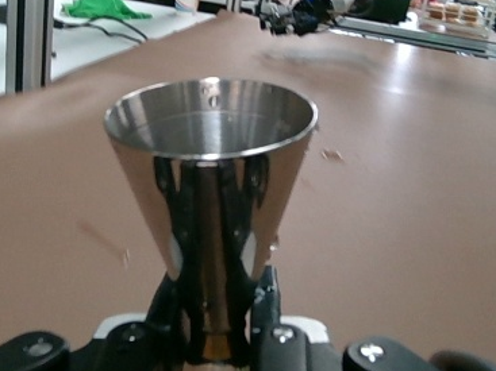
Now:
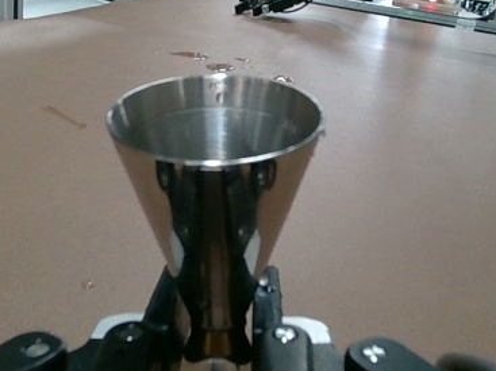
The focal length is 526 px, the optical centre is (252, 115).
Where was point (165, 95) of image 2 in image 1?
moved
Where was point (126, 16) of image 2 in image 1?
[155, 67]
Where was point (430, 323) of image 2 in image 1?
out of view
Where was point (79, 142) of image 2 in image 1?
[125, 287]
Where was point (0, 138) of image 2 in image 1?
[35, 286]
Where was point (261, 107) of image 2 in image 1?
moved
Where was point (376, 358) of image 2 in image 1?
on the gripper
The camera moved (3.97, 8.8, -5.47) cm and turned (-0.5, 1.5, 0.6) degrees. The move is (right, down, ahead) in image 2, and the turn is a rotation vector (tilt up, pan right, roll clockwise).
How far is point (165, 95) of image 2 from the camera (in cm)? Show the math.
In image 1: it moved, so can't triangulate
Depth ~ 13.2 cm
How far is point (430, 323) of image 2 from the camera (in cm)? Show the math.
In image 1: out of view, so can't triangulate
Depth ~ 24.7 cm
